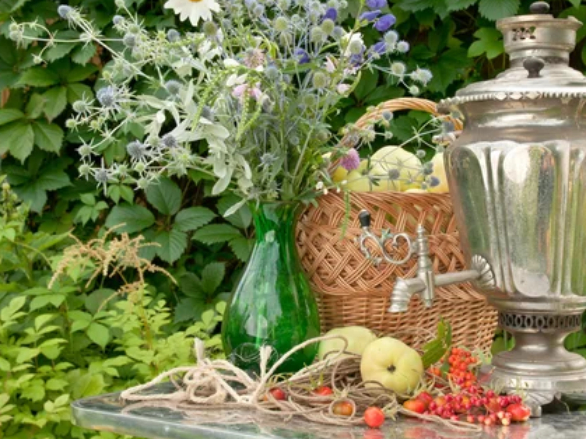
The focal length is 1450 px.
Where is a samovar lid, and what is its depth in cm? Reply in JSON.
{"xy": [543, 66], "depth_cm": 166.6}
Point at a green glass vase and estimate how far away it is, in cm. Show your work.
Location: (272, 295)
Opposite edges: (270, 364), (277, 203)
Size in the image = √((277 - 270)² + (364 - 203)²) = 161 px
Physical size ≈ 19.2 cm
Distance from the camera = focal length · physical size / size in the image = 1450 · 19.2 / 161 = 172.9 cm
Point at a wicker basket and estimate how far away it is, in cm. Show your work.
Location: (375, 283)
Opposite edges: (330, 193), (473, 347)
Size in the image = √((473 - 330)² + (347 - 193)²) = 210 px
Physical size ≈ 25.8 cm
Distance from the camera = focal length · physical size / size in the image = 1450 · 25.8 / 210 = 178.1 cm
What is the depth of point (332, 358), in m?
1.687
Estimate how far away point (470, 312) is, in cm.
186.1
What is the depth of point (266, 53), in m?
1.749
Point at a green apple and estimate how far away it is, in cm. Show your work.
Location: (392, 365)
Opposite edges: (362, 351), (421, 378)
Size in the image = √((421 - 362)² + (378 - 351)²) = 65 px
Physical size ≈ 7.3 cm
Distance from the camera = focal length · physical size / size in the image = 1450 · 7.3 / 65 = 162.8 cm
